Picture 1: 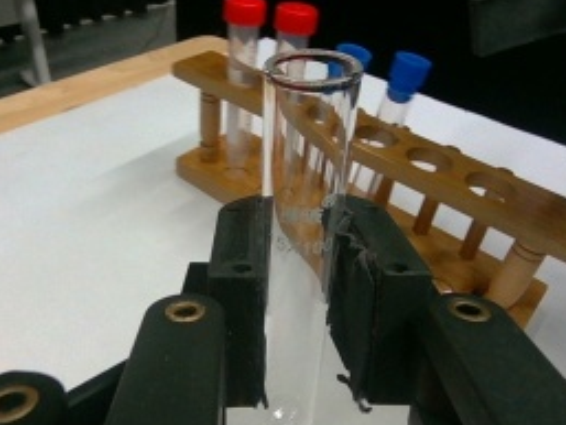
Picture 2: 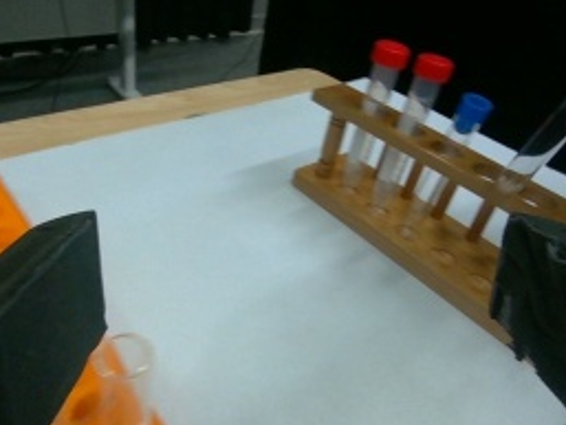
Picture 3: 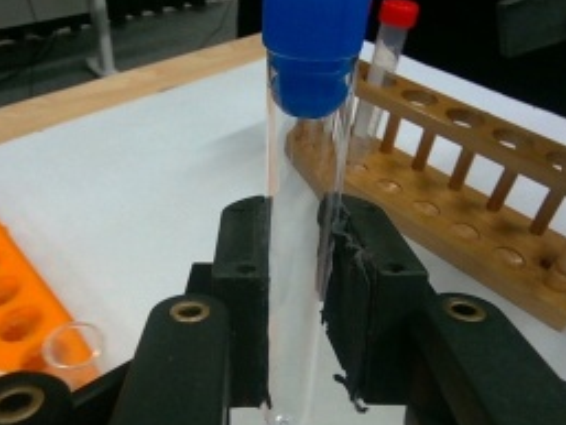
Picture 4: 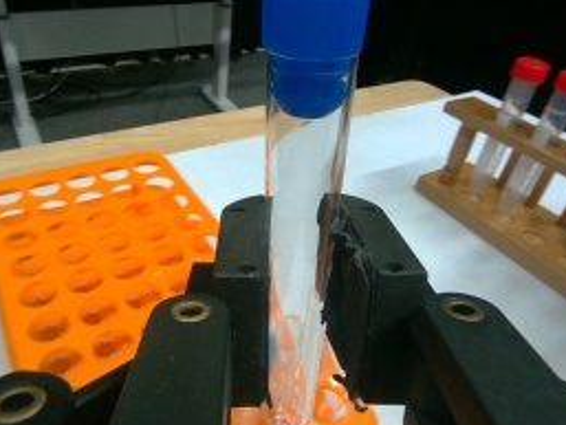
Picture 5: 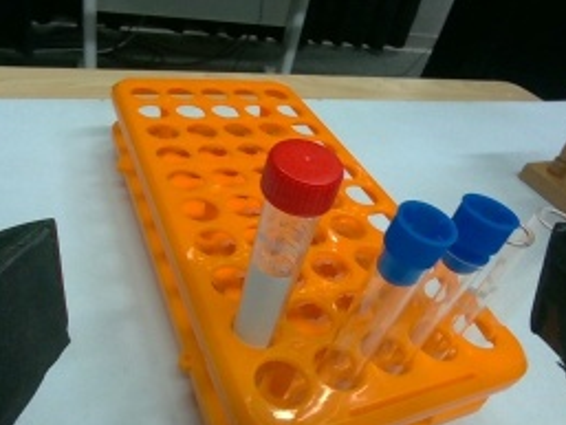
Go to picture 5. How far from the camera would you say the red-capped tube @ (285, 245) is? approx. 0.134 meters
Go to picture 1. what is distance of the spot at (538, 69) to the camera approx. 0.829 meters
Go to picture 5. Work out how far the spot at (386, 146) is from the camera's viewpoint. approx. 0.417 meters
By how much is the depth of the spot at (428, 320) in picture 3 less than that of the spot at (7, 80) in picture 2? 1.711 meters
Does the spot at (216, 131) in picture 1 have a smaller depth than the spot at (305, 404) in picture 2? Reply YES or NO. NO
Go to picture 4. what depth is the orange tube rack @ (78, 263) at approx. 0.242 meters
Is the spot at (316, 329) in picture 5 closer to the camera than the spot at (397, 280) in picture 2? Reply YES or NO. YES
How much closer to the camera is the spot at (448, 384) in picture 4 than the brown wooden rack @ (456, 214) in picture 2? 0.346 meters
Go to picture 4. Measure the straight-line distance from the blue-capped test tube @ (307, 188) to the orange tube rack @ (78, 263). approx. 0.207 meters
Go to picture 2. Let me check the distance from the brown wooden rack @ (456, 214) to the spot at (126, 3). approx. 1.566 meters
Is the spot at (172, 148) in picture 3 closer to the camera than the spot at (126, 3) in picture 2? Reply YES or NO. YES
